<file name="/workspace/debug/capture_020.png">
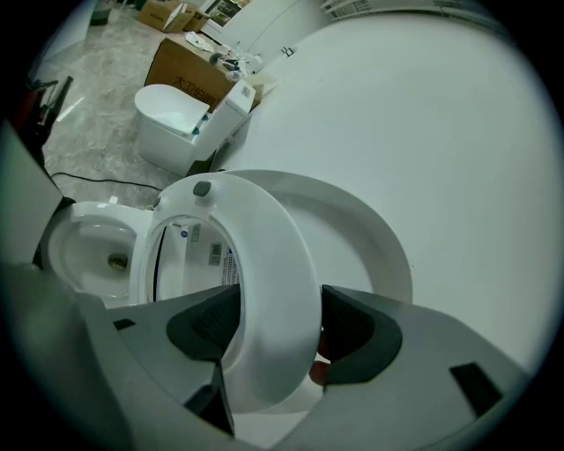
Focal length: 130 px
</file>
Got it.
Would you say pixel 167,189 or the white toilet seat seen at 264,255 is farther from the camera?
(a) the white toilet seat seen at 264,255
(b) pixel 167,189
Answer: (b) pixel 167,189
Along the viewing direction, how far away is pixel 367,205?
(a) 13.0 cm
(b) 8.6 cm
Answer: (a) 13.0 cm
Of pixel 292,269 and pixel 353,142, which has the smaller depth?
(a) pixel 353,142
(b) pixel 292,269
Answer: (b) pixel 292,269
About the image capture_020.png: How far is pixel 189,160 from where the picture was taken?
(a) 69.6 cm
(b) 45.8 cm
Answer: (a) 69.6 cm
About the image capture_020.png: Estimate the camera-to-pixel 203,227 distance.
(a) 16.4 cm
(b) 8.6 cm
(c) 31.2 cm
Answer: (c) 31.2 cm
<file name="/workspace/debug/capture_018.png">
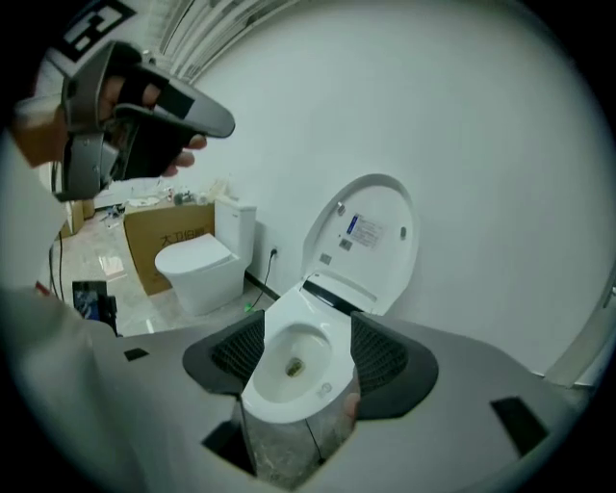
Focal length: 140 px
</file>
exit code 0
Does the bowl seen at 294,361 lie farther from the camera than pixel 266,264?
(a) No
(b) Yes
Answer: (a) No
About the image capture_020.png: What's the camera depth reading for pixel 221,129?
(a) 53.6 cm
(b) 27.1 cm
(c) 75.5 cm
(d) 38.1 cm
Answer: (a) 53.6 cm
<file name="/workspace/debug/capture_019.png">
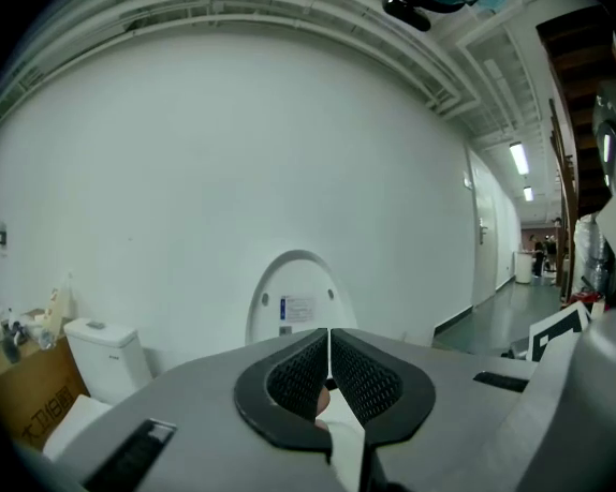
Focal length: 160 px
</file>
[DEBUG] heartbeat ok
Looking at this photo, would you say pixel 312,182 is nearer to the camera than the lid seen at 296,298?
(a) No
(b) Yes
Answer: (a) No
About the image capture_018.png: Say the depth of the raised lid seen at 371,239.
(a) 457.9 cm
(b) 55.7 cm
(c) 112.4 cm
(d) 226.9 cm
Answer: (b) 55.7 cm
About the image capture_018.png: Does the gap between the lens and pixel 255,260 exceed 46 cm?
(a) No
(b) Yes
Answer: (b) Yes
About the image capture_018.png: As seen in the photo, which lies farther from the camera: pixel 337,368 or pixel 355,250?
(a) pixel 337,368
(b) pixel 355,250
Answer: (b) pixel 355,250
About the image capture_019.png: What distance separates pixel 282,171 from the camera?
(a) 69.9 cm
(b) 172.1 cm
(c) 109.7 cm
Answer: (a) 69.9 cm
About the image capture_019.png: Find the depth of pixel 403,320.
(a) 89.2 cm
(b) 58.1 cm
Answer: (a) 89.2 cm
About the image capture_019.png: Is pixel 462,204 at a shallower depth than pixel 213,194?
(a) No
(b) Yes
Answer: (a) No
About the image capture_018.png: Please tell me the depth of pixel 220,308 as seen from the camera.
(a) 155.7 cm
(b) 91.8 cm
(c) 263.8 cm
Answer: (b) 91.8 cm
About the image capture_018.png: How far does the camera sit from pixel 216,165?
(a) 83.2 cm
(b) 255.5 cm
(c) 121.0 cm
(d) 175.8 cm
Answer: (c) 121.0 cm
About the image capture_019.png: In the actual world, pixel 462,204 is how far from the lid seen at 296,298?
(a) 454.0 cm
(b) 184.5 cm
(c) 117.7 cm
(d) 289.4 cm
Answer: (b) 184.5 cm
